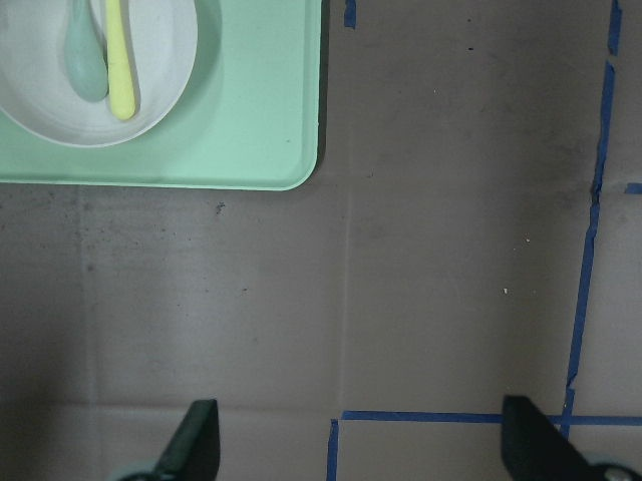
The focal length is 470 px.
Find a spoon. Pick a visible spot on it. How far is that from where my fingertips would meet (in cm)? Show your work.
Where the fingertips would meet: pixel (357, 408), depth ≈ 16.0 cm
Spoon: pixel (85, 65), depth ≈ 41.2 cm
Forward = object depth - fingertip depth = 41.2 - 16.0 = 25.2 cm
Right of the fingertips ≈ -22.2 cm
Down from the fingertips ≈ -21.3 cm
Total distance = √(forward² + right² + down²) = √(25.2² + (-22.2)² + (-21.3)²) = 39.8 cm
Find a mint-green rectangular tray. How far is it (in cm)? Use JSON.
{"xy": [242, 129], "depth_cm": 42.5}
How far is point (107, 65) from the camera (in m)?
0.42
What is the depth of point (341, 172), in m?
0.43
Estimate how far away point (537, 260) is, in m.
0.45
